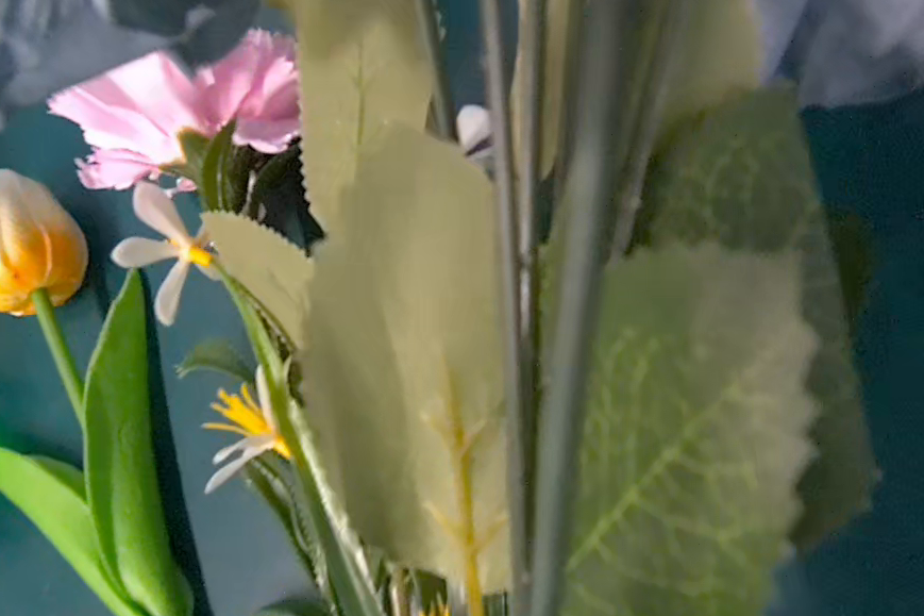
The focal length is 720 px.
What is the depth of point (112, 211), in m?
0.235
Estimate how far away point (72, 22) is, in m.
0.088
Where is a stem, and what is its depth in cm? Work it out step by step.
Location: (44, 304)
Edge pixels: (37, 290), (84, 415)
Apparent size = √((84 − 37)² + (415 − 290)²) = 134 px
True size ≈ 4.1 cm
Depth = focal length × true size ÷ apparent size = 720 × 4.1 ÷ 134 = 22.0 cm
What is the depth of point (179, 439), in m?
0.214
